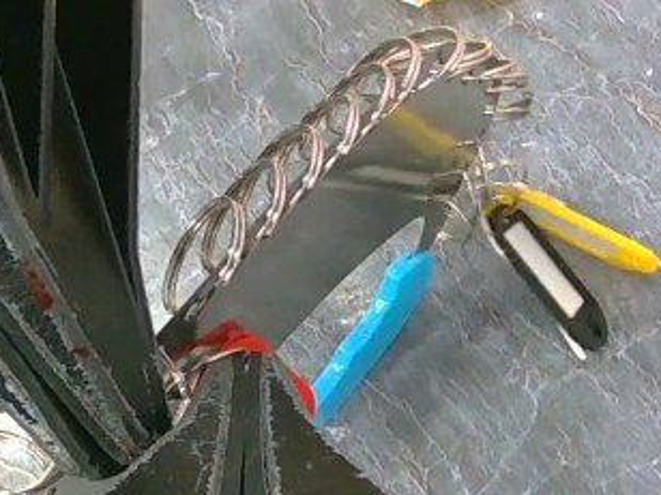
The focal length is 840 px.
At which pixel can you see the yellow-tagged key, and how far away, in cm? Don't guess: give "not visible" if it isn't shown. <582, 230>, 24.8 cm
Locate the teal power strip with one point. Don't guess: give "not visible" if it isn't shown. not visible
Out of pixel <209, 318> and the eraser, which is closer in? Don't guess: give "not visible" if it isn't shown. not visible
